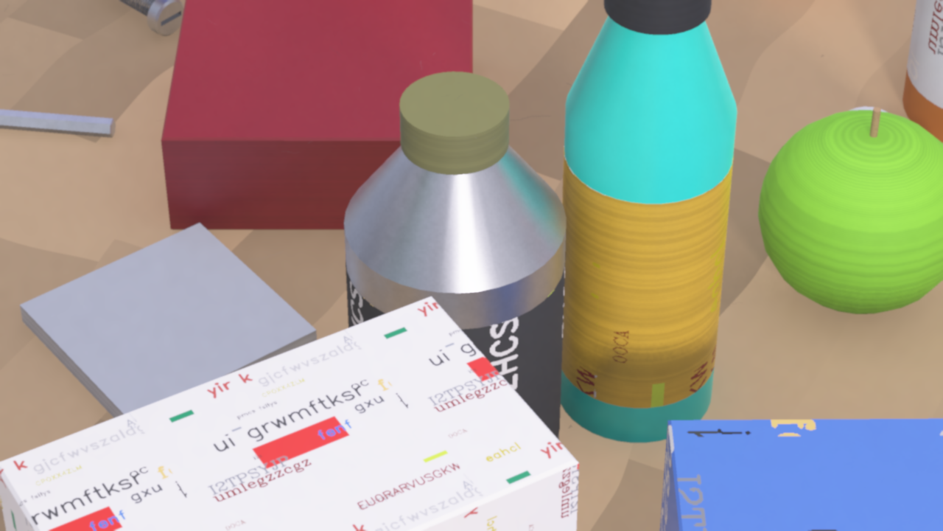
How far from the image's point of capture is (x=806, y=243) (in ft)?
2.435

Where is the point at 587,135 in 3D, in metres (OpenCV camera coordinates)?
(0.033, -0.037, 0.663)

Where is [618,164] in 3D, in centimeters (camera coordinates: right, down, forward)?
(4.2, -2.9, 66.0)

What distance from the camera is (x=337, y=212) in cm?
80.2

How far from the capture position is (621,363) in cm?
70.7

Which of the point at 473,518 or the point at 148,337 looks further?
the point at 148,337

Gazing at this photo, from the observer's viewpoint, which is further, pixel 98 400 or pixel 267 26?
pixel 267 26

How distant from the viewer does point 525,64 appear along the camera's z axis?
884 mm

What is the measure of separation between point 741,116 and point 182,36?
206mm

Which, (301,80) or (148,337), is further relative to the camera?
(301,80)

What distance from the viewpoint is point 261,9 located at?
0.841 m

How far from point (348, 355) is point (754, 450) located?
0.513 feet

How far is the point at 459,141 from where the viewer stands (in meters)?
0.627

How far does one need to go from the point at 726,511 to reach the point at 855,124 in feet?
0.595

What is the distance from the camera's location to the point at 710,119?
0.659 m

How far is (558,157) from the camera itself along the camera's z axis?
0.840m

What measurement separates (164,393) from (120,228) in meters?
0.095

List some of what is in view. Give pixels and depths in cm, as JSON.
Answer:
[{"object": "box", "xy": [295, 103], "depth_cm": 79.7}]
